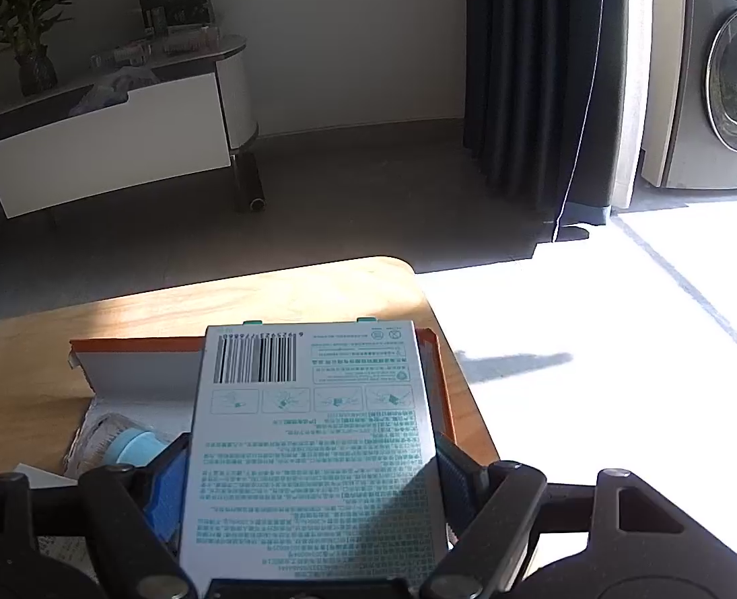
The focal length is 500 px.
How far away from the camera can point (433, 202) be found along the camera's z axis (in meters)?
1.276

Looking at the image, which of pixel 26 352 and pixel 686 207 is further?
pixel 686 207

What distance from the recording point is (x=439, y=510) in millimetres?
104

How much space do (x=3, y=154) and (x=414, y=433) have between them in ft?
3.858

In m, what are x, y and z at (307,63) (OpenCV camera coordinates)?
(-0.162, -0.695, 1.361)

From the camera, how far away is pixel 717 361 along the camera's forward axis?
0.821m

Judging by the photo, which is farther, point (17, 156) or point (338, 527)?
point (17, 156)

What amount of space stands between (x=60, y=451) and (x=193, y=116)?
0.894 meters

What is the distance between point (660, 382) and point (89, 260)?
1298 millimetres

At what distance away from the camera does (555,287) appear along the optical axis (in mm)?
995

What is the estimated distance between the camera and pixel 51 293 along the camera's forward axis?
3.373 feet

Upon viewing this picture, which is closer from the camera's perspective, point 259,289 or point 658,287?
point 259,289

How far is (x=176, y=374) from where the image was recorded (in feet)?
0.929

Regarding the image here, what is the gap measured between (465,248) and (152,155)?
719 millimetres

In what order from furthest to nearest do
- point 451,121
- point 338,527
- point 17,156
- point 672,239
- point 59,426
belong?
point 451,121 → point 672,239 → point 17,156 → point 59,426 → point 338,527

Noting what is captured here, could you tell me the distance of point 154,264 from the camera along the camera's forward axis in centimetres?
109.8

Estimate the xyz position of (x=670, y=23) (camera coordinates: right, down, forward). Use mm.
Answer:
(866, -772, 1066)

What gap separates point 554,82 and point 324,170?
2.311 feet

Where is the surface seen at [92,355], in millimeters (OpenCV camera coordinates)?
(-169, 33, 275)

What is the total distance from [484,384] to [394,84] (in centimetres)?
103.1

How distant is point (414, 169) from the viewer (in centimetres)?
142.1

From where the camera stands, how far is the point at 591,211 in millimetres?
1120

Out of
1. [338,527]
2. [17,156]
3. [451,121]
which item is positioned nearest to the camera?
[338,527]
